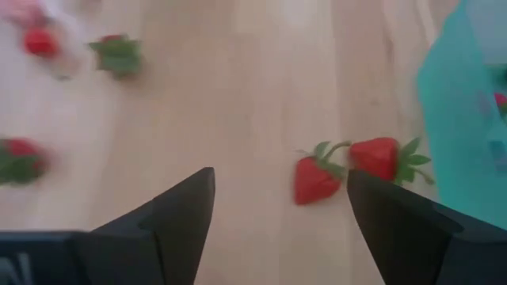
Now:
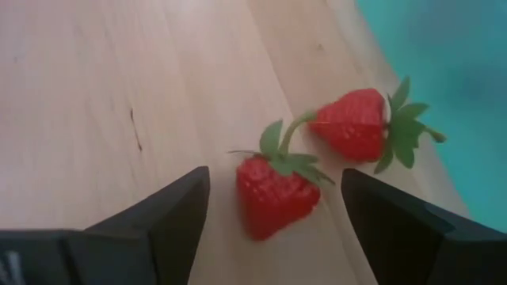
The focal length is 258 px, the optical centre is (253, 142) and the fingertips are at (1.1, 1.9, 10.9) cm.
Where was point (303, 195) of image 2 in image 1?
[327, 184]
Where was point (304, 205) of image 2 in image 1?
[328, 190]
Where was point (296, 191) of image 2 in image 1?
[324, 181]
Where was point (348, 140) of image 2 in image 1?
[367, 164]
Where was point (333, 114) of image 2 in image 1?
[361, 147]
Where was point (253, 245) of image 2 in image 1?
[294, 207]
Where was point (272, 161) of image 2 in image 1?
[316, 161]
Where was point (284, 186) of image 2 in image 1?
[319, 176]
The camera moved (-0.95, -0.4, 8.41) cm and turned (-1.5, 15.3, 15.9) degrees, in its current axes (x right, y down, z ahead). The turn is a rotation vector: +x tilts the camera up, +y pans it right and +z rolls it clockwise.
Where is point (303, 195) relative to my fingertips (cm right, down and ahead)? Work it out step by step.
Same point in image 1: (327, 184)
Lens distortion: small
Without the rotation = (327, 184) rotated by (1.5, -15.3, -15.9) degrees = (264, 164)
Shift in x = 264 - 303 = -39 px
Pixels from centre = 264 - 253 = 11 px
Depth = (focal length * move right - pixels from centre * move ahead) / shift = (258 * (-0.95) - 11 * 8.41) / (-39) = (-245.1 - 92.51) / (-39) = -337.61 / (-39) = 8.7 cm
Right of the camera = (x - centre x) * depth / focal length = (303 - 253) * 8.7 / 258 = 1.7 cm
Down from the camera = (y - centre y) * depth / focal length = (195 - 142) * 8.7 / 258 = 1.8 cm
From the fingertips = (right, down, depth) - fingertips = (1.7, 1.8, 8.7) - (1.1, 1.9, 10.9) = (0.6, -0.1, -2.2) cm
Between the fingers? yes
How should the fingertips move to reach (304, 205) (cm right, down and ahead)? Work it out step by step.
Same point in image 1: (328, 190)
Lens distortion: small
Without the rotation = (328, 190) rotated by (1.5, -15.3, -15.9) degrees = (267, 169)
Shift in x = 267 - 304 = -37 px
Pixels from centre = 267 - 253 = 14 px
Depth = (focal length * move right - pixels from centre * move ahead) / shift = (258 * (-0.95) - 14 * 8.41) / (-37) = (-245.1 - 117.74) / (-37) = -362.84 / (-37) = 9.8 cm
Right of the camera = (x - centre x) * depth / focal length = (304 - 253) * 9.8 / 258 = 1.9 cm
Down from the camera = (y - centre y) * depth / focal length = (205 - 142) * 9.8 / 258 = 2.4 cm
From the fingertips = (right, down, depth) - fingertips = (1.9, 2.4, 9.8) - (1.1, 1.9, 10.9) = (0.8, 0.5, -1.1) cm
Between the fingers? yes
